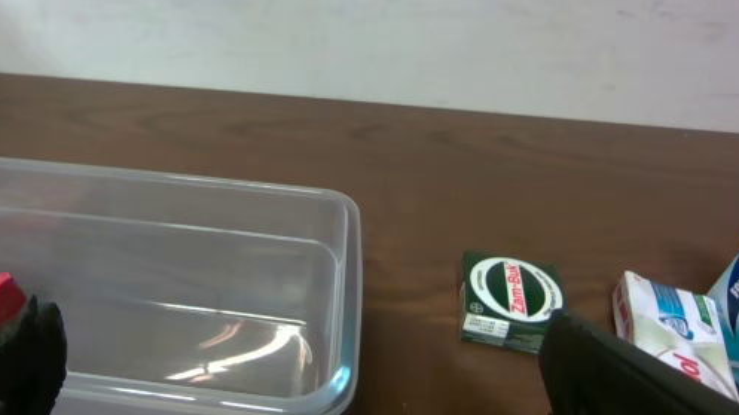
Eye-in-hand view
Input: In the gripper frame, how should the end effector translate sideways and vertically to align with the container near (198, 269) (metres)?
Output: left by 0.067; down by 0.115
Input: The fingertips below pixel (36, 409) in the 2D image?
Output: no
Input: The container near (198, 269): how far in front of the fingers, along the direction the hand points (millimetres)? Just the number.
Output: 181
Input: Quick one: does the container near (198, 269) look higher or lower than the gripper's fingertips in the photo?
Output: higher
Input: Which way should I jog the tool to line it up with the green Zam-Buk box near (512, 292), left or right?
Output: right
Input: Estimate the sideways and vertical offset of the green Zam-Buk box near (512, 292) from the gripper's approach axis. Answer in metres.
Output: right by 0.130; down by 0.124
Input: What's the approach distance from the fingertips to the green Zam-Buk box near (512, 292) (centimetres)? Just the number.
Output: 17.1
